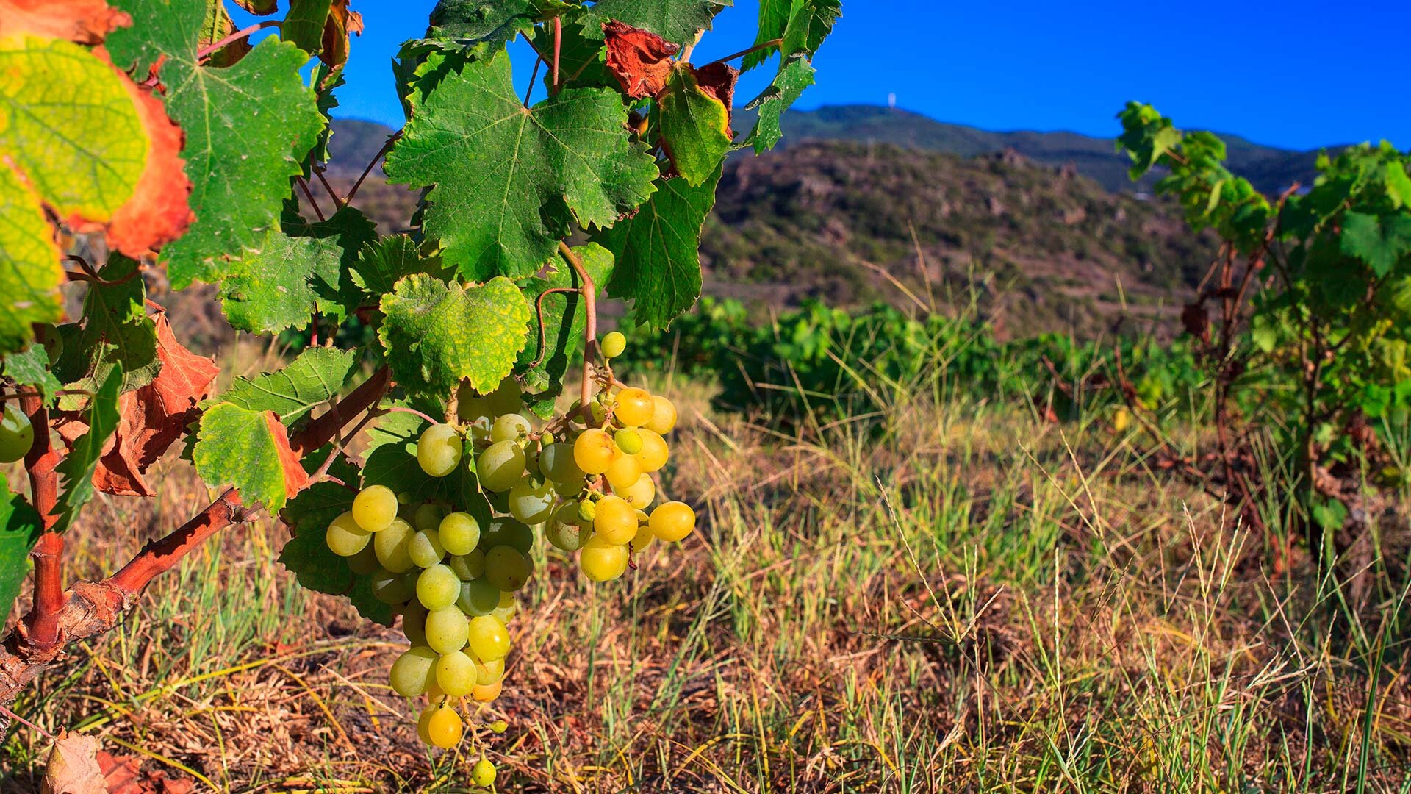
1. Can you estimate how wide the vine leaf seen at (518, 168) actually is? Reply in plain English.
Approximately 12.0 centimeters.
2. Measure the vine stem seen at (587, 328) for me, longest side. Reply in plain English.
Maybe 8.5 centimeters.
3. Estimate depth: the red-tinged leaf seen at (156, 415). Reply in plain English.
The depth is 58.4 centimeters.
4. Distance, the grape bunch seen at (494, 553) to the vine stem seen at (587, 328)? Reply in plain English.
Just about 12.5 centimeters.
